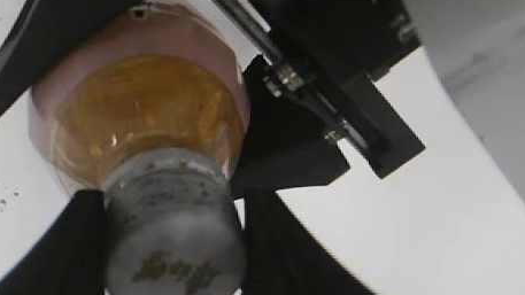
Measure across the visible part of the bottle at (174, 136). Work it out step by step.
Physical size ≈ 5.0 cm
Edge pixels: (68, 190), (247, 101)
Size in the image = √((247 - 68)² + (190 - 101)²) = 200 px
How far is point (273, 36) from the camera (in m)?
0.130
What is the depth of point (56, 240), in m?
0.095
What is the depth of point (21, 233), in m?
0.353
